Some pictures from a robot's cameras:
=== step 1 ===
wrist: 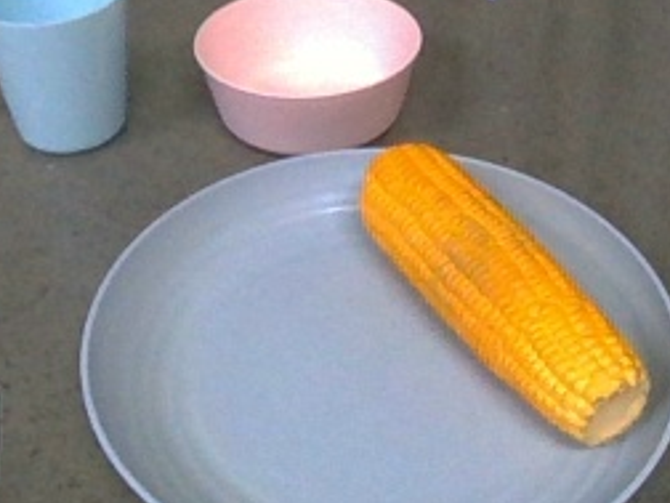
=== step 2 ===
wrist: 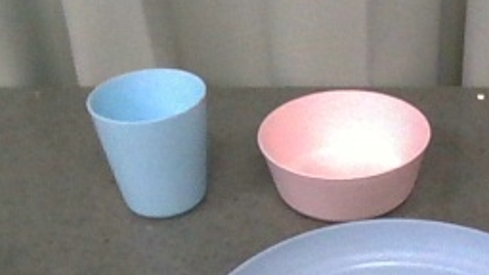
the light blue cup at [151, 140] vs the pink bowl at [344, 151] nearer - The light blue cup
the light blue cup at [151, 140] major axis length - 10.5 cm
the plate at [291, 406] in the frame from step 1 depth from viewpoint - 40.5 cm
